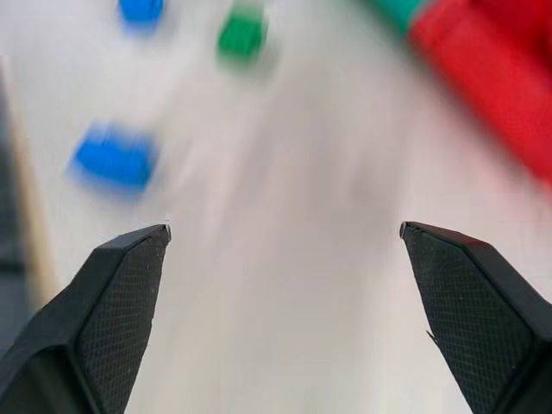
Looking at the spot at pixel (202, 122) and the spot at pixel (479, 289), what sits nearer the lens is the spot at pixel (479, 289).
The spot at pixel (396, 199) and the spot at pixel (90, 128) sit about 0.177 m from each other.
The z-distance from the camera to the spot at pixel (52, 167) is 0.185 m.
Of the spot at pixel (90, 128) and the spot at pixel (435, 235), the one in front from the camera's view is the spot at pixel (435, 235).
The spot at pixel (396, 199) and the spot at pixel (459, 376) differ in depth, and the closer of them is the spot at pixel (459, 376).
